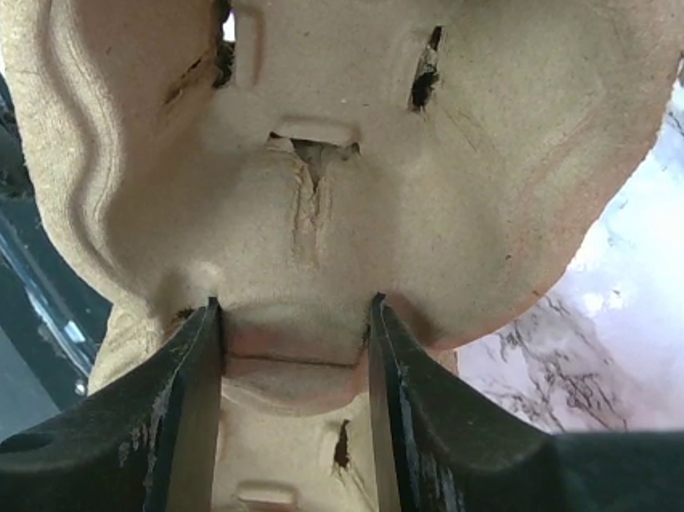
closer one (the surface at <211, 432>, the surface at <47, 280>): the surface at <211, 432>
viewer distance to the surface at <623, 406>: 27 centimeters
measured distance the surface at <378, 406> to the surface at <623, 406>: 19 centimeters
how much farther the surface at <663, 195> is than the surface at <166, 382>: 13 centimeters
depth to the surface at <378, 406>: 12 centimeters
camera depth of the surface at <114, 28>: 10 centimeters
